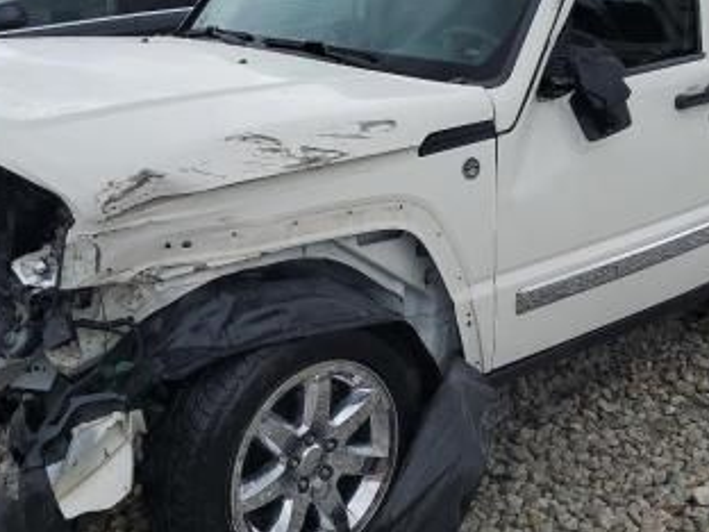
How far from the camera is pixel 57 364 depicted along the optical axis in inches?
104

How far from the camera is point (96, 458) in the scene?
8.27 ft

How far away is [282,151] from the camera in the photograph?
8.67 ft

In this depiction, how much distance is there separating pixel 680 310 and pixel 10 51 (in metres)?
2.54

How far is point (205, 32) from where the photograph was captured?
4082 millimetres

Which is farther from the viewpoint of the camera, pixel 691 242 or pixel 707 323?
pixel 707 323

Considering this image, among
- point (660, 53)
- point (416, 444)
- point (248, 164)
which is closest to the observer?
point (248, 164)

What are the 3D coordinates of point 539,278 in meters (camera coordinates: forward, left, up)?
(3.35, -0.58, -0.04)

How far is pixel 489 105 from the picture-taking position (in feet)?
10.0

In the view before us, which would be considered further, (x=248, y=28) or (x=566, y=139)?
(x=248, y=28)

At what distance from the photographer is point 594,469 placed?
12.3 ft

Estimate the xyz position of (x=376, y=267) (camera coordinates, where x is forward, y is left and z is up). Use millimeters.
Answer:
(3052, -62, -2)

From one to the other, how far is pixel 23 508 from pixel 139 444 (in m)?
0.36

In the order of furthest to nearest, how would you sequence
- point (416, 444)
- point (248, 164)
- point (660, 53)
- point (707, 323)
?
1. point (707, 323)
2. point (660, 53)
3. point (416, 444)
4. point (248, 164)

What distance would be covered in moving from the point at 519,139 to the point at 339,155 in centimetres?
69

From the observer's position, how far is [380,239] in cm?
303

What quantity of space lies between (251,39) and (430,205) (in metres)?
1.18

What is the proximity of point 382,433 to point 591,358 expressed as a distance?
5.71 feet

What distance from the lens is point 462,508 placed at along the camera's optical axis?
317 cm

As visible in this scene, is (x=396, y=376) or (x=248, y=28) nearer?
(x=396, y=376)

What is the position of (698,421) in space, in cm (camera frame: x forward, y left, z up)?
(408, -130, -58)

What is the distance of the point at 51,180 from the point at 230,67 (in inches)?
40.5

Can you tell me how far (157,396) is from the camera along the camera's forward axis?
2763mm
